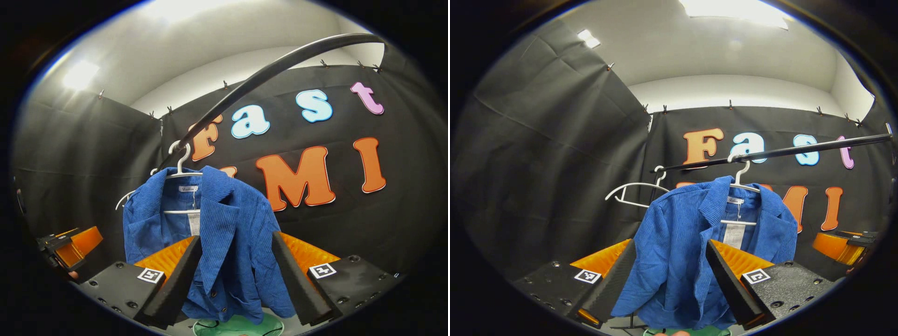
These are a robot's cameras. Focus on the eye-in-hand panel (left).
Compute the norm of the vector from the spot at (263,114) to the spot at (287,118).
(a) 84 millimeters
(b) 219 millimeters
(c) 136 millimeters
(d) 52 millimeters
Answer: (c) 136 millimeters
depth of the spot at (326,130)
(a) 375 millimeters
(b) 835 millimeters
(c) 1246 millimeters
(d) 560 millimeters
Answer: (d) 560 millimeters
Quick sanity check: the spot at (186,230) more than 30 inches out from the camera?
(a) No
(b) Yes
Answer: (a) No
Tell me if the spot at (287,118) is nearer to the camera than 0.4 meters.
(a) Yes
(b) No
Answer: (b) No
